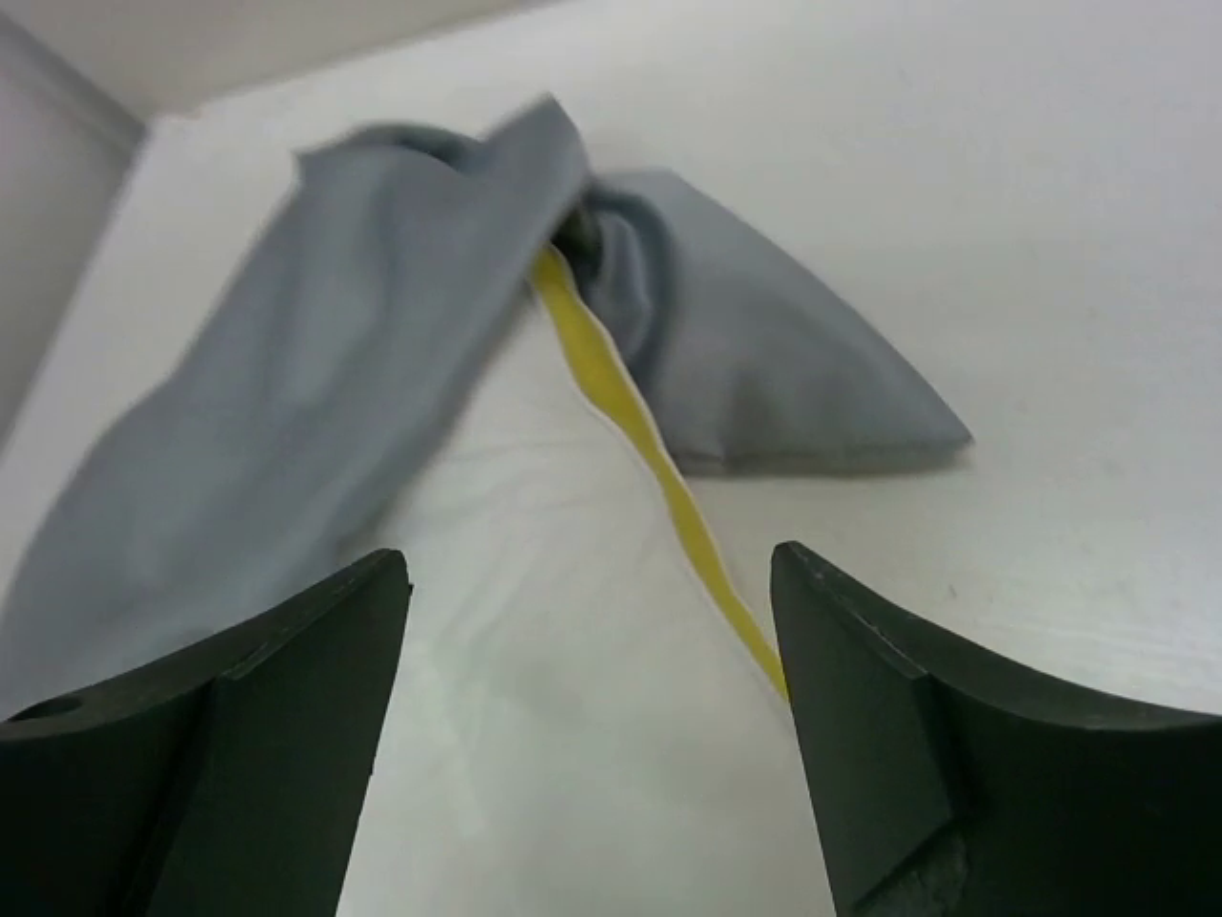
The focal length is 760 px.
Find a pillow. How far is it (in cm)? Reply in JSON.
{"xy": [757, 371], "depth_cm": 31.6}
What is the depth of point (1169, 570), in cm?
23.1
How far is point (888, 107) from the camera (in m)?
0.34
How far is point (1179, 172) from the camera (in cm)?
27.5
